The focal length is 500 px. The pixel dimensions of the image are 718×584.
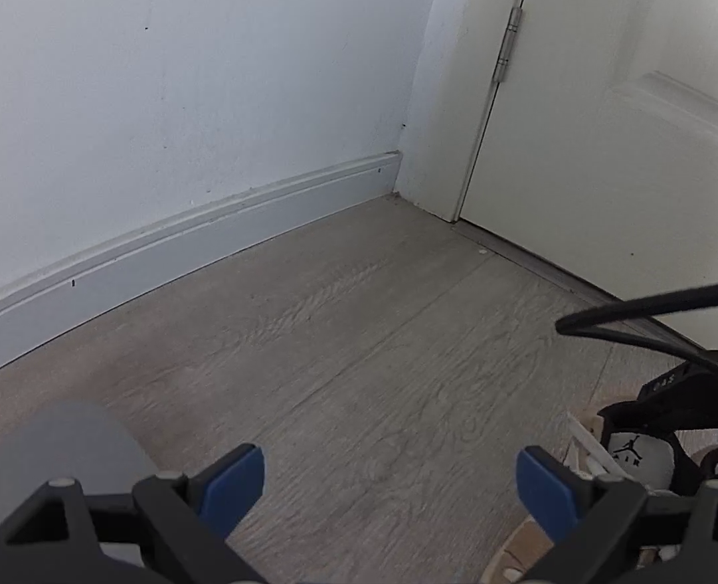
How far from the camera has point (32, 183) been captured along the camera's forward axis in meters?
0.314

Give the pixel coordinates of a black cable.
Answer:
(717, 294)

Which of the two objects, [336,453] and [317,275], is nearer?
[336,453]

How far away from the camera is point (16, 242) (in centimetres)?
32.2

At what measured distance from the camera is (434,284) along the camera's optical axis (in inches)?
22.03

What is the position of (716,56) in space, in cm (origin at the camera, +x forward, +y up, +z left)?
(40.2, 27.9, -39.4)

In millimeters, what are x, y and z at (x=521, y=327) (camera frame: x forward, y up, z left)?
(524, -38, -179)

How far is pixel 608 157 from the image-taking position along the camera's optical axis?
0.531 meters

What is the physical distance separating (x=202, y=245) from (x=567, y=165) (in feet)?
1.452

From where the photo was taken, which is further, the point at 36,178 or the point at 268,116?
the point at 268,116

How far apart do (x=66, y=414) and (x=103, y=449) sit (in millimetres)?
48

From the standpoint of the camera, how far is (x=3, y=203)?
29.9 centimetres

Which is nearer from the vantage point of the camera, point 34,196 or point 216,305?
point 34,196

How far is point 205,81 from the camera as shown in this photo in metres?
0.400

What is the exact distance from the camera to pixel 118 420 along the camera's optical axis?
33.3 centimetres

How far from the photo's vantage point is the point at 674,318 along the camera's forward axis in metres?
0.543

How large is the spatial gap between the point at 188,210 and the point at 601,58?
49.5 centimetres

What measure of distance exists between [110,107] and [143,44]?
5.7 cm
